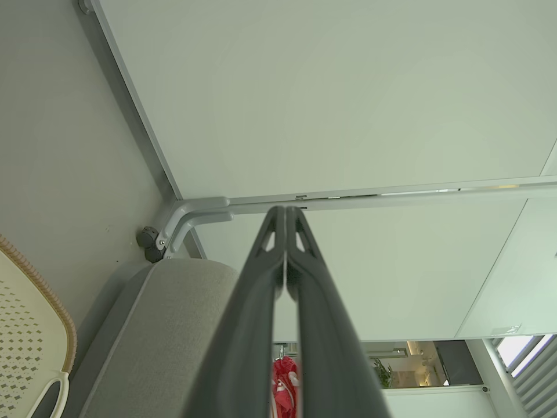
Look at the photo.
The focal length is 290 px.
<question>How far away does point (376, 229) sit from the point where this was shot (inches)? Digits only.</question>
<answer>40.4</answer>
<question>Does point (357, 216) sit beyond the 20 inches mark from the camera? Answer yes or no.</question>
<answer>yes</answer>
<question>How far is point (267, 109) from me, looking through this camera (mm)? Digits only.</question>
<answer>755</answer>
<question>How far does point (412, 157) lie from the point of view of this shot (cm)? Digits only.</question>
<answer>83.1</answer>
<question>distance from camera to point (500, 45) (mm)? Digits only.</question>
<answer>618</answer>
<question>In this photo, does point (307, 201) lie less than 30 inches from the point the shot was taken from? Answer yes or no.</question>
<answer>no</answer>
